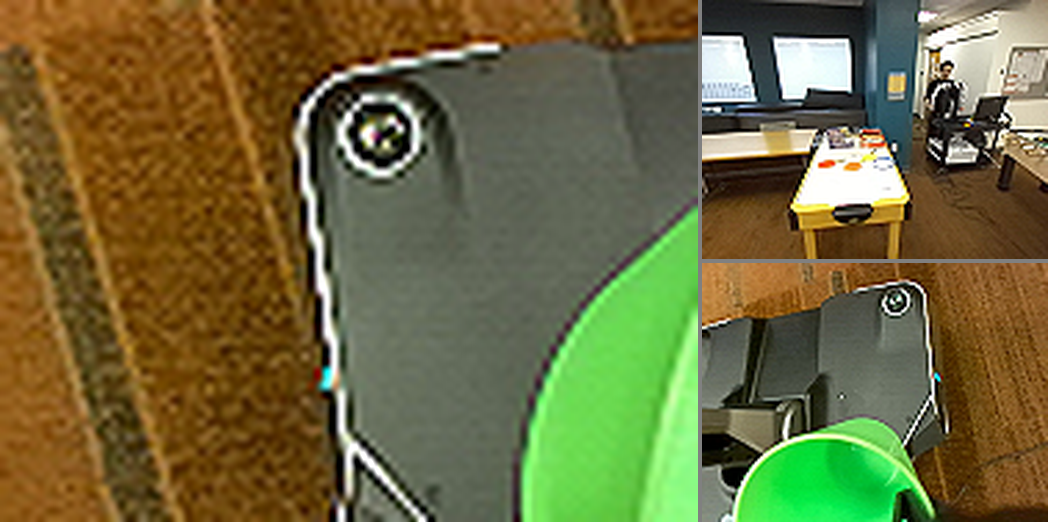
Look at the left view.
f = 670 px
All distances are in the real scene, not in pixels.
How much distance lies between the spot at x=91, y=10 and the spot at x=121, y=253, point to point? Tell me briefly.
About 26 cm.

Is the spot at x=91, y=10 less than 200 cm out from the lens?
Yep

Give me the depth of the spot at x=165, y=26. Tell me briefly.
Estimated at 76 cm.

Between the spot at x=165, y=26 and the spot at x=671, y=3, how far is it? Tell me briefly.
~58 cm

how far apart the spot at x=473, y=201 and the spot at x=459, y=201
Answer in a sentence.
I'd say 1 cm.

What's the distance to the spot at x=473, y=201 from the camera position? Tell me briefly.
About 45 cm from the camera.

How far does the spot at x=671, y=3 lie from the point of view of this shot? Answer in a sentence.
The depth is 77 cm.

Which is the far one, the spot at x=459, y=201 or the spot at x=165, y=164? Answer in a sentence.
The spot at x=165, y=164 lies farther out.

